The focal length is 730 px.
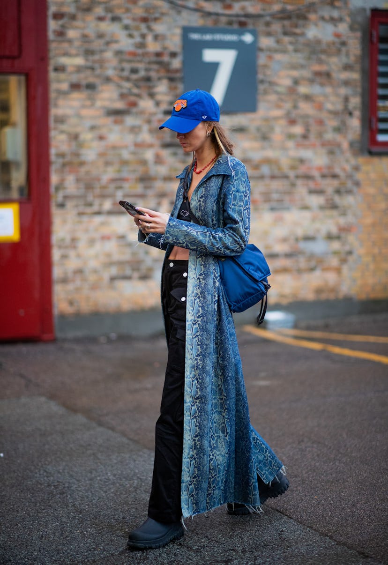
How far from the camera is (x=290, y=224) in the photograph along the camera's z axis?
9.00 meters

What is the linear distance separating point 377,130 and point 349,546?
6995mm

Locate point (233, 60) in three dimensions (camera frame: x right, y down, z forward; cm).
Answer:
(46, -258, 848)

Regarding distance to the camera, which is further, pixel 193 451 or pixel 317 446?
pixel 317 446

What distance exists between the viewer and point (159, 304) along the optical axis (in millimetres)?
8602

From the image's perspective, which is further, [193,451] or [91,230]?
[91,230]

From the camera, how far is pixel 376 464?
4.44 meters

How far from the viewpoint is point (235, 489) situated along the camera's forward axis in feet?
11.8

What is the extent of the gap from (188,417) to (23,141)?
535 centimetres

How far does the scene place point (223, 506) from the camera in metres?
3.94

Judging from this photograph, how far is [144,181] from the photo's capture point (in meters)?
8.34

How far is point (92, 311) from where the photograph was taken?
8.28 m

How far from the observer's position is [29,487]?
164 inches

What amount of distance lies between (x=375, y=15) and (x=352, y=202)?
235 cm

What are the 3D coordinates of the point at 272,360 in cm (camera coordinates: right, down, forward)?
(78, 78, 734)

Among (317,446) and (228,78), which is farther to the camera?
(228,78)

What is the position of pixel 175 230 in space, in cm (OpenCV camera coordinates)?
(-8, -24, 337)

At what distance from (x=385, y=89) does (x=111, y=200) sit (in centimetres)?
389

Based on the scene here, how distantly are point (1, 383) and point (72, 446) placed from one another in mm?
1852

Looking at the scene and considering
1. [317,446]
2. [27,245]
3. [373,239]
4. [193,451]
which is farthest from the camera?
[373,239]

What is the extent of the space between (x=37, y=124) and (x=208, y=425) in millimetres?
5359

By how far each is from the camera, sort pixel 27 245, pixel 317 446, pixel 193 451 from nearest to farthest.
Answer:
pixel 193 451, pixel 317 446, pixel 27 245

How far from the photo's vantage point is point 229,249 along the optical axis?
341 cm
